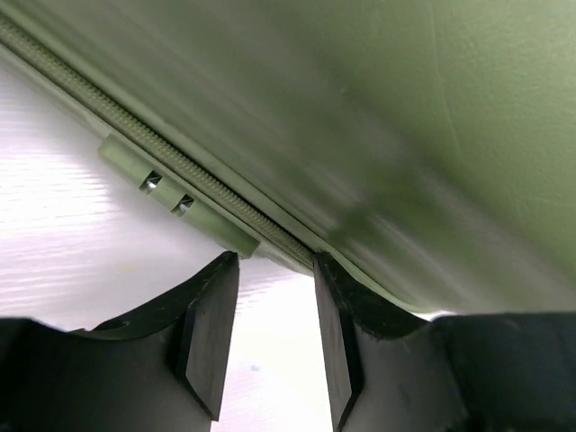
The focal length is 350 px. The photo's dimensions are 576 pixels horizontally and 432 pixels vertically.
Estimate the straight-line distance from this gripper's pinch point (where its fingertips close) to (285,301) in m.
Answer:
0.142

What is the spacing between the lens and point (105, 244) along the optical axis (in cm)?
22.6

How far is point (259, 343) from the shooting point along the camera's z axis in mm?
271

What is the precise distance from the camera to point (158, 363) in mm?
62

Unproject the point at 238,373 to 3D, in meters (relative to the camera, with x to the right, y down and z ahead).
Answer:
(-0.039, 0.114, 0.262)

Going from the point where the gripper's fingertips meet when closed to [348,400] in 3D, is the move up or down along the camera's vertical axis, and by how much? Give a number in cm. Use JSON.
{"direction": "down", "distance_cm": 2.2}

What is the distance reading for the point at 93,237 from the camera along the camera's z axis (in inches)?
8.77

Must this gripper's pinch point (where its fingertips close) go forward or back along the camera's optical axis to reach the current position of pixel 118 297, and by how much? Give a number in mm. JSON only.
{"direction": "forward", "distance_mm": 78}

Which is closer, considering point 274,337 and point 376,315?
point 376,315

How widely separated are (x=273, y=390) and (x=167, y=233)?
14.7 cm

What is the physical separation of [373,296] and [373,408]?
0.035m

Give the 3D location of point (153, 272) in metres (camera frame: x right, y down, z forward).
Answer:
(-0.093, 0.035, 0.238)

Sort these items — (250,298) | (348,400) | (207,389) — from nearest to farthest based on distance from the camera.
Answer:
(348,400), (207,389), (250,298)

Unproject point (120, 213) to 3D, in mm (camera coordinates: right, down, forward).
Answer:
(-112, -5, 230)

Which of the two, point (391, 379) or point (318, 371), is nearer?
point (391, 379)

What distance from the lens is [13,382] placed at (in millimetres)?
35

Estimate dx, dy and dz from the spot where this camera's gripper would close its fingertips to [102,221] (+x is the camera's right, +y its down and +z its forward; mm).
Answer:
(-115, -16, 76)

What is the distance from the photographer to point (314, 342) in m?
0.294

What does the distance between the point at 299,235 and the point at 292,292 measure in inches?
5.41

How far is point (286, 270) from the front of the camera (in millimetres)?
284

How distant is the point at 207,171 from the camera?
14.8 centimetres

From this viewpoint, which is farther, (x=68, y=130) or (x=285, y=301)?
(x=285, y=301)

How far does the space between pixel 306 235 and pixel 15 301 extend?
178mm

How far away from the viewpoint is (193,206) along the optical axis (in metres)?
0.163

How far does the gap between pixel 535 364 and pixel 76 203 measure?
24.6cm

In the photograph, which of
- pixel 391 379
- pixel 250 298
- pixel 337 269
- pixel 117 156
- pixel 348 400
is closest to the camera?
pixel 391 379

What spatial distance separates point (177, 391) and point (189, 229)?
0.185 m
